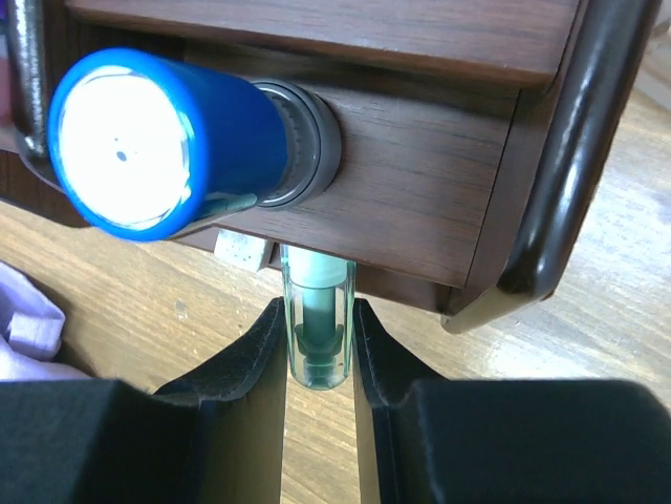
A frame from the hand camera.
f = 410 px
Between the surface at x=437, y=114 and the stubby blue-grey cylinder @ x=158, y=142, the one closer to the camera is the stubby blue-grey cylinder @ x=158, y=142.
In this image, the depth of the surface at x=383, y=187 is roughly 4 inches.
The surface at x=636, y=305 has a depth from the camera of 7 inches.
The z-distance from the camera to the surface at x=577, y=347 is 8 inches.
The z-distance from the camera to the surface at x=28, y=267 is 11 inches.
From the lens, the surface at x=345, y=110 is about 4 inches away.
A straight line from the surface at x=437, y=114 to the stubby blue-grey cylinder @ x=158, y=142 would be 3 inches long.
